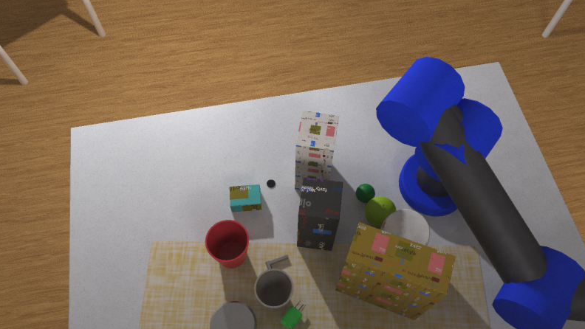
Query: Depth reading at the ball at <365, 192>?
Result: Looks like 1011 mm.
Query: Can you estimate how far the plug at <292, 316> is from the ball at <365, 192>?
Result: roughly 285 mm
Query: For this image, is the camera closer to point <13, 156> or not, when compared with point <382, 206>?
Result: Nope
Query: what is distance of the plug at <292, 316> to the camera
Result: 899 mm.
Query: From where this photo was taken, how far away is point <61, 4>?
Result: It's 2278 mm away.
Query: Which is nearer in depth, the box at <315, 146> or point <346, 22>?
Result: The nearer one is the box at <315, 146>.
